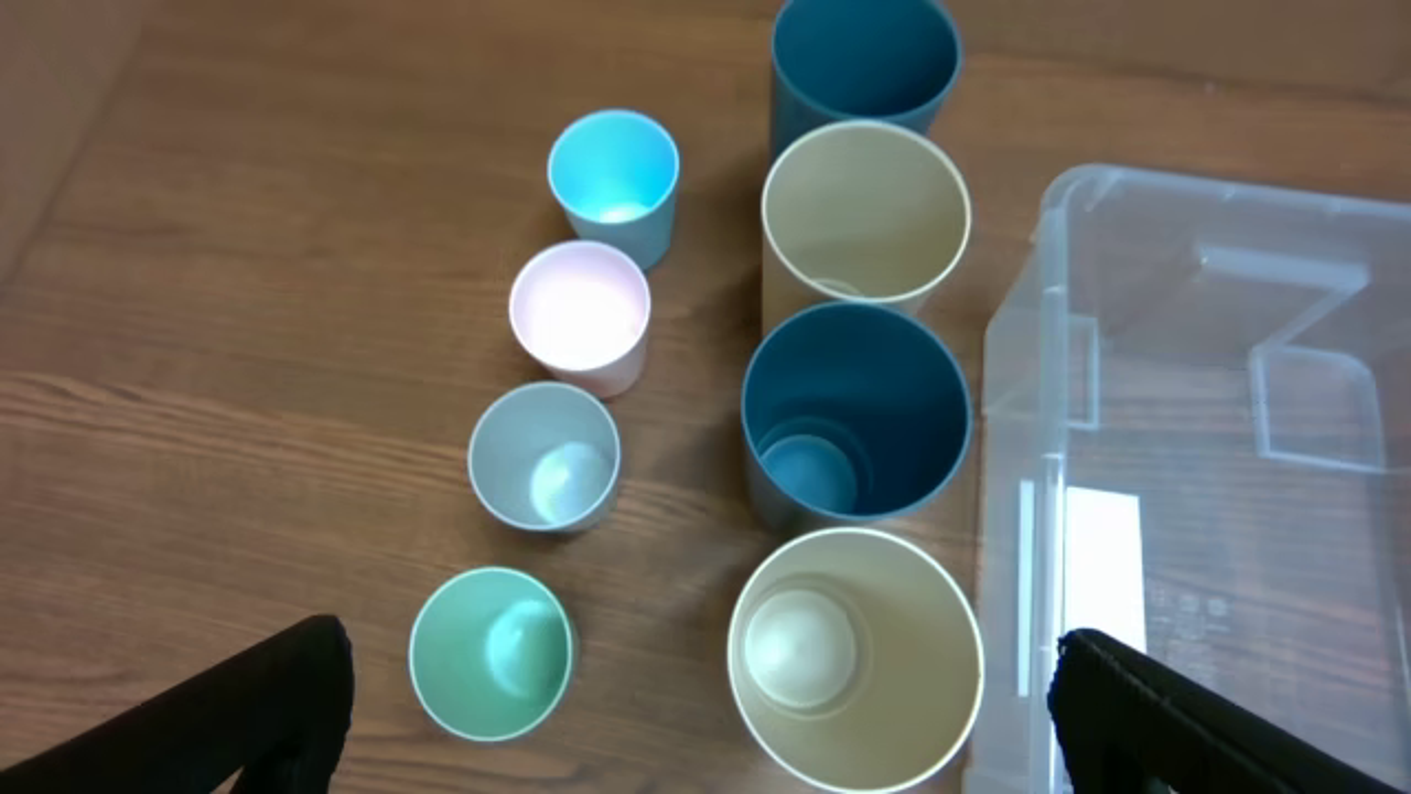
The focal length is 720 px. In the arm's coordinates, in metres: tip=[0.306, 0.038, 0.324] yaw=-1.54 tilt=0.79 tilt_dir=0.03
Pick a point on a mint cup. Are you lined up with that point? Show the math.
Mint cup: pixel (492, 629)
Where the gripper would land, going straight down: (701, 649)
Gap right in the picture ≈ -0.120 m
Gap up in the picture ≈ 0.010 m
Picture right, in the arm's axes = (cos(yaw), sin(yaw)) = (cos(-1.54), sin(-1.54)) = (0.031, -1.000)
Picture up, in the arm's axes = (-sin(yaw), cos(yaw)) = (1.000, 0.031)
Move = gap right * picture right + gap up * picture up = -0.120 * (0.031, -1.000) + 0.010 * (1.000, 0.031) = (0.006, 0.120) m
New position = tip + move = (0.306, 0.038) + (0.006, 0.120) = (0.312, 0.158) m
Distance to move = sqrt(0.006^2 + 0.120^2) = 0.120 m
Lined up (within 0.02 m)? 0.120 >= 0.02, so no
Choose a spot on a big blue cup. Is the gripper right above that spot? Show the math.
Big blue cup: pixel (854, 395)
Where the gripper would land, going straight down: (701, 649)
Gap right in the picture ≈ 0.078 m
Gap up in the picture ≈ 0.127 m
Picture right, in the arm's axes = (cos(yaw), sin(yaw)) = (cos(-1.54), sin(-1.54)) = (0.031, -1.000)
Picture up, in the arm's axes = (-sin(yaw), cos(yaw)) = (1.000, 0.031)
Move = gap right * picture right + gap up * picture up = 0.078 * (0.031, -1.000) + 0.127 * (1.000, 0.031) = (0.129, -0.074) m
New position = tip + move = (0.306, 0.038) + (0.129, -0.074) = (0.435, -0.036) m
Distance to move = sqrt(0.129^2 + (-0.074)^2) = 0.149 m
Lined up (within 0.02 m)? 0.149 >= 0.02, so no
